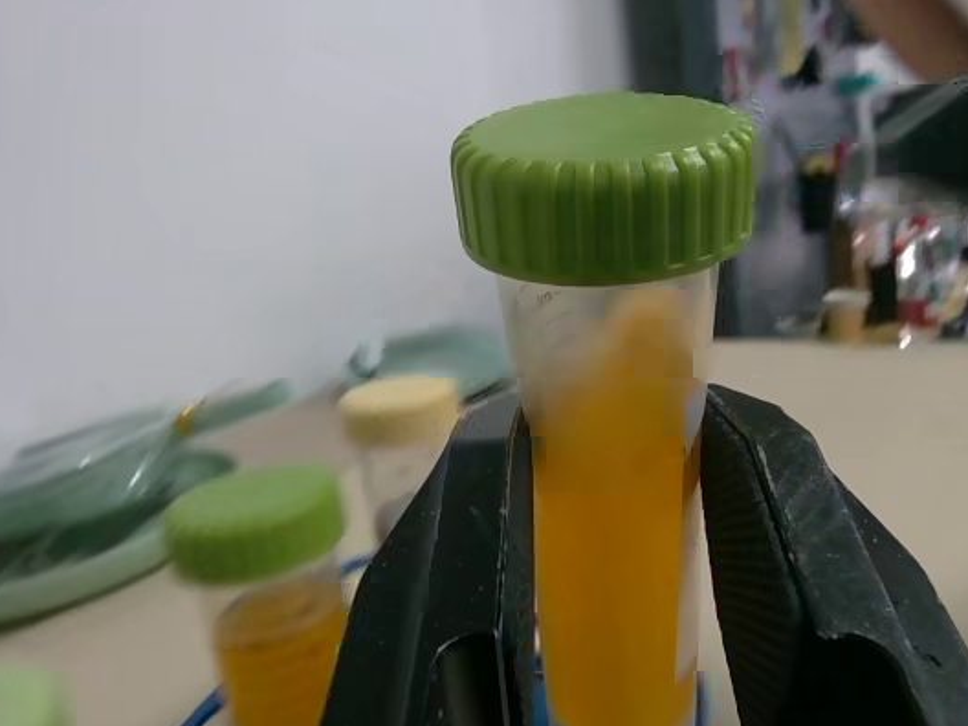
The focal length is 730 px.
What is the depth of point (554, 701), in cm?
11.1
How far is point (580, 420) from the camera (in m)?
0.08
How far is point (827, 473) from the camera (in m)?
0.07
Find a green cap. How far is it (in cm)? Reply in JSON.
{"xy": [613, 187], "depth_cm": 6.6}
